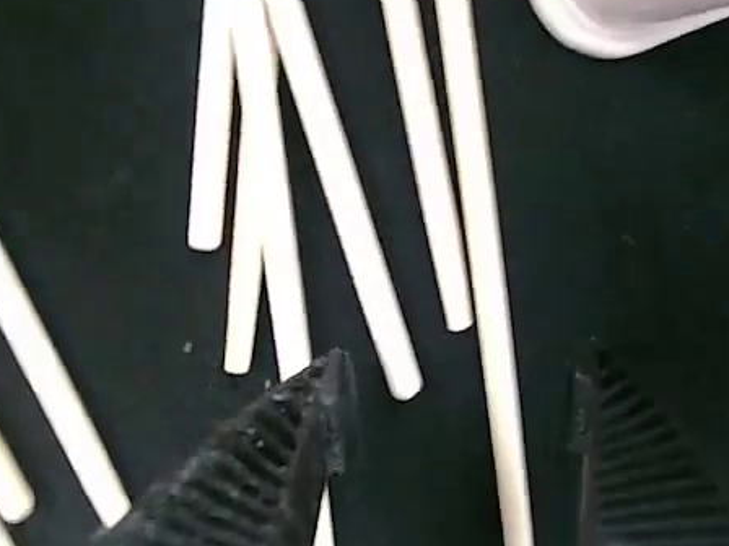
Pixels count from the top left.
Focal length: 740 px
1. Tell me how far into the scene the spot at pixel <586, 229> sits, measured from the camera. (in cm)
15.2
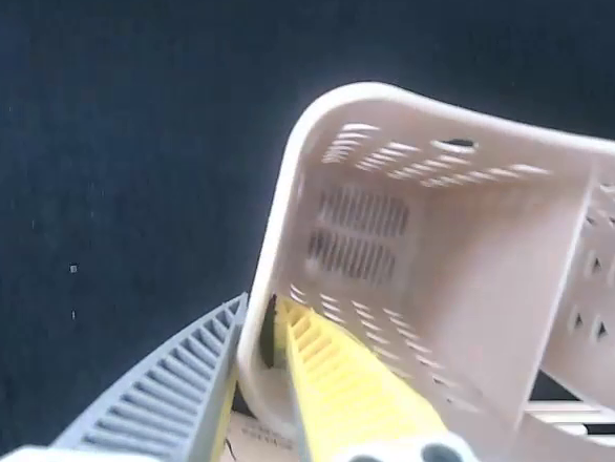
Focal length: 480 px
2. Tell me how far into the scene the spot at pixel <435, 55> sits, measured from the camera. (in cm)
27.4
